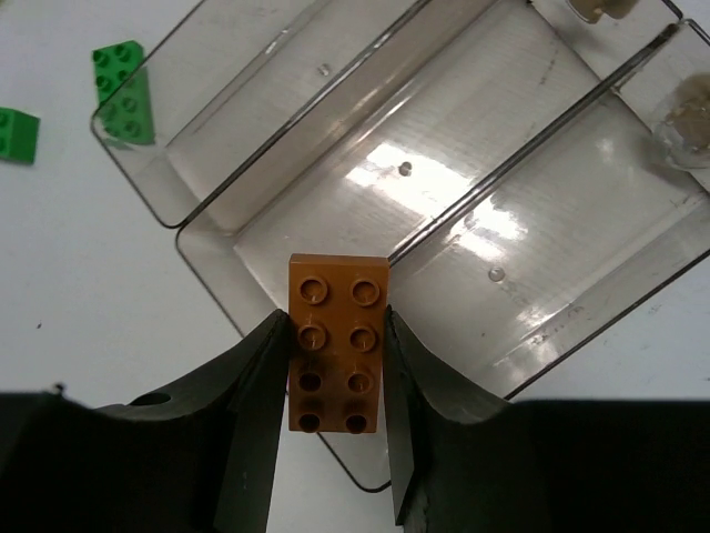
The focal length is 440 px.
Depth estimate for pixel x=236, y=33, please. A rough figure will do.
24 centimetres

Pixel x=563, y=170 is how far from the camera? A rough figure will do.
24 centimetres

Does pixel x=253, y=506 or pixel x=597, y=369 sit farther from the camera?
Pixel x=597, y=369

From the camera's point of view, which is nearer: pixel x=496, y=119 or pixel x=687, y=31?
Pixel x=687, y=31

How far apart, point to point, are pixel x=236, y=33 and pixel x=597, y=369? A rough figure will do.
27 centimetres

For this image, determine the depth of pixel x=270, y=17. A rough figure will do.
25 centimetres

What is the direct line distance between pixel x=496, y=119 and pixel x=687, y=31? A rough figure will do.
9 centimetres

